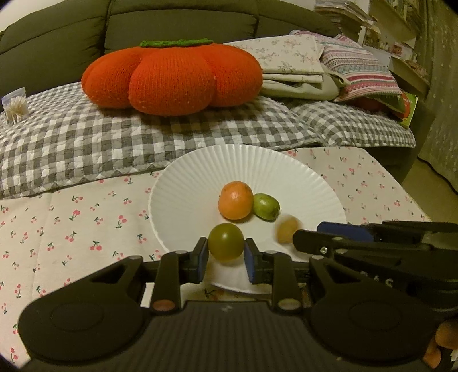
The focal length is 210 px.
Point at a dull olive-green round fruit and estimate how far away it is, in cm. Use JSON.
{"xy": [226, 242], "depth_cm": 14.2}
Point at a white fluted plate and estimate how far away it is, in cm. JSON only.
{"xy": [200, 177], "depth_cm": 25.7}
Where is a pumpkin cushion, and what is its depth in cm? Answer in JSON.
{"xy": [172, 76], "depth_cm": 25.2}
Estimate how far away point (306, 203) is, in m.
0.247
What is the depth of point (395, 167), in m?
0.643
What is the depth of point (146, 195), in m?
0.255
